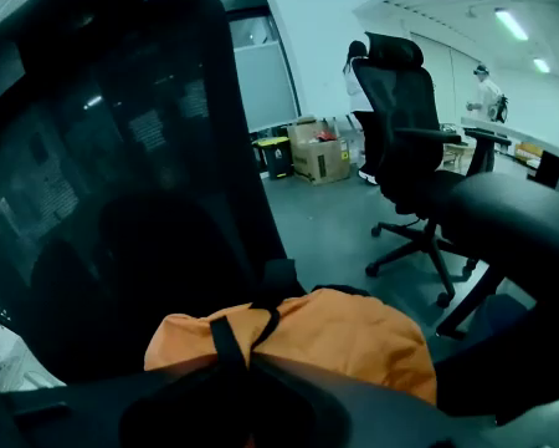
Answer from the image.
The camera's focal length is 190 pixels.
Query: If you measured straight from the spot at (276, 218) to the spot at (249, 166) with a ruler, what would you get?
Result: 5.1 ft
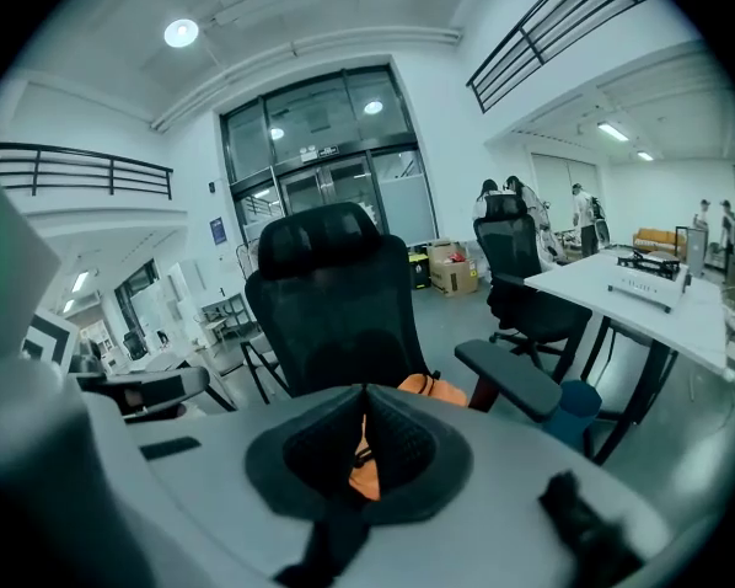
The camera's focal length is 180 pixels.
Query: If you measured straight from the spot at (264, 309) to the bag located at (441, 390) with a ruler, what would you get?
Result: 2.0 ft
